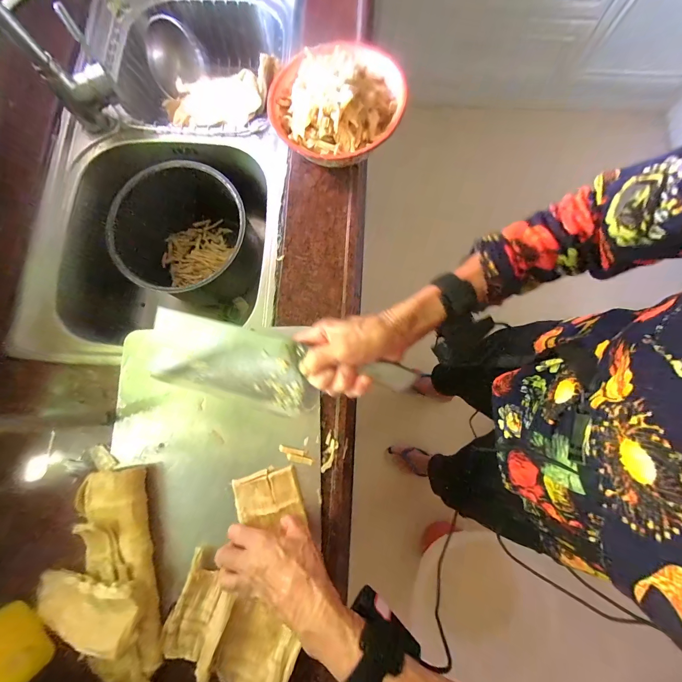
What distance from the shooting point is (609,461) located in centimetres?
22.3

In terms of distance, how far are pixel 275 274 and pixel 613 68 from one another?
1985 mm

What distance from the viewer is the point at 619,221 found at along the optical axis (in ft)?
0.817

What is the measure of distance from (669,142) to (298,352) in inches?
111.01

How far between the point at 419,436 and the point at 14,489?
107.3cm

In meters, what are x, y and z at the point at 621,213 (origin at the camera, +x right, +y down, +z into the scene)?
(0.228, -0.104, 0.246)

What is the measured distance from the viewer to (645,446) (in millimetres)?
195

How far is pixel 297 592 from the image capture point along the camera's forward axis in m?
0.282

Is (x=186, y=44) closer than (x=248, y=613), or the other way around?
(x=248, y=613)

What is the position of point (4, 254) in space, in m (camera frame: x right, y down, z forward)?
(-0.529, -0.136, 0.476)

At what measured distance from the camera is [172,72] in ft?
1.907

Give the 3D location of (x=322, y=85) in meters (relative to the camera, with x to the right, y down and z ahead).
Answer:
(-0.025, -0.352, 0.416)

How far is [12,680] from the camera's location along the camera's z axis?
1.069ft

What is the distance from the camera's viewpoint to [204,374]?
33.2cm

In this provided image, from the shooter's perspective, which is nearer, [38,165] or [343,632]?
[343,632]

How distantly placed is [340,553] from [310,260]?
0.394 m

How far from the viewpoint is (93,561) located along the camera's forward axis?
0.367 meters

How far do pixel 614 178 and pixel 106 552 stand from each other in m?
0.662

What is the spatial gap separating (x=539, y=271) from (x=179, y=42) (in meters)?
0.713

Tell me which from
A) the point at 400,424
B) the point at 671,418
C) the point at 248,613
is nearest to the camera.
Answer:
the point at 671,418

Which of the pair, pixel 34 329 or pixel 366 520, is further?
pixel 366 520

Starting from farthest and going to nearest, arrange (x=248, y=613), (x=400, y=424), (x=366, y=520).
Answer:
(x=366, y=520), (x=400, y=424), (x=248, y=613)

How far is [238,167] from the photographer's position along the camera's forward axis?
550mm
